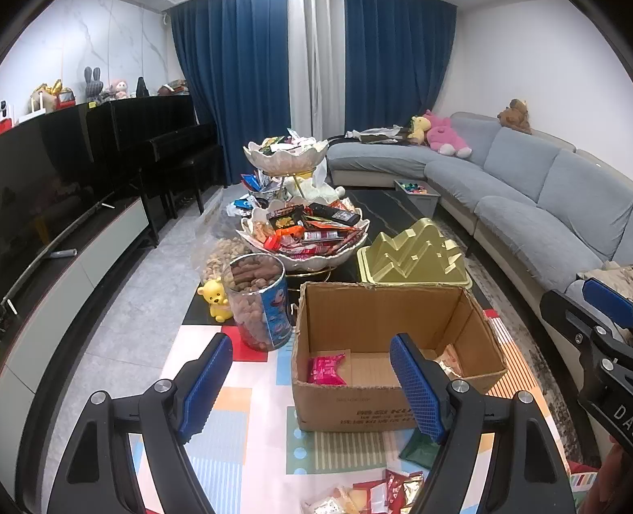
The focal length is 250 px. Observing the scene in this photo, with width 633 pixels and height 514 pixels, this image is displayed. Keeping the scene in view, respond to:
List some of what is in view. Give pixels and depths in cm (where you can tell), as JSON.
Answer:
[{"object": "orange-white packet", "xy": [448, 359], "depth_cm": 30.7}, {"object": "two-tier white dish", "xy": [249, 234]}, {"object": "open cardboard box", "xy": [395, 311], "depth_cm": 33.4}, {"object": "dark green packet", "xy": [419, 448], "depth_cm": 24.1}, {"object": "gold ridged lid box", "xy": [411, 254], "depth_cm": 38.2}, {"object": "pink snack packet", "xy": [326, 369], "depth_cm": 32.3}]

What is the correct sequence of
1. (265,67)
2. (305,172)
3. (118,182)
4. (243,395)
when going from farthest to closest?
1. (265,67)
2. (118,182)
3. (305,172)
4. (243,395)

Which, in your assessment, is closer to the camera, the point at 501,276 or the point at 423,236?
the point at 423,236

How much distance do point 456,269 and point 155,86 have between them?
2.858 metres

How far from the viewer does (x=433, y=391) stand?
69mm

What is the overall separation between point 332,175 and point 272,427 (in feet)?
5.897

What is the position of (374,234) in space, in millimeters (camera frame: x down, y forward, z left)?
(-67, 721, -171)

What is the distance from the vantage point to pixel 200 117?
2.155 m

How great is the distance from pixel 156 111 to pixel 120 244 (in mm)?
1213

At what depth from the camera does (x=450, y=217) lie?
5.436 ft

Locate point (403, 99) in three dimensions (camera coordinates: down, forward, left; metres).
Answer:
(-1.681, 2.153, -0.925)

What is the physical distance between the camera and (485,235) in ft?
3.623

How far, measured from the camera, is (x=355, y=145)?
1839 mm

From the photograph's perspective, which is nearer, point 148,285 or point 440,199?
point 148,285

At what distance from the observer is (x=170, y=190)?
1724mm

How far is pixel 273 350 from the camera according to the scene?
0.402m

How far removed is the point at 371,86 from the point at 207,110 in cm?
170.7

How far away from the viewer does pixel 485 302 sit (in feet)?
1.568
